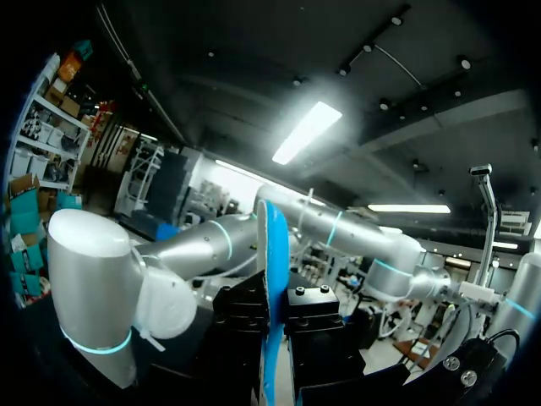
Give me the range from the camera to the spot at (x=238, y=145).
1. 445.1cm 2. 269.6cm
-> 1
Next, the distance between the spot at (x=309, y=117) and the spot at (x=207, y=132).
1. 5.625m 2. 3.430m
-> 2
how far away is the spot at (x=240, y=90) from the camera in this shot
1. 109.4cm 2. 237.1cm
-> 2
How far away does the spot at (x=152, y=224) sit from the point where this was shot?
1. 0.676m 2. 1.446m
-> 2
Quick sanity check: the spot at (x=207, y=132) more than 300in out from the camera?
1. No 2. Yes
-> 1
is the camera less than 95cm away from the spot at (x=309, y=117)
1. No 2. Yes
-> 1
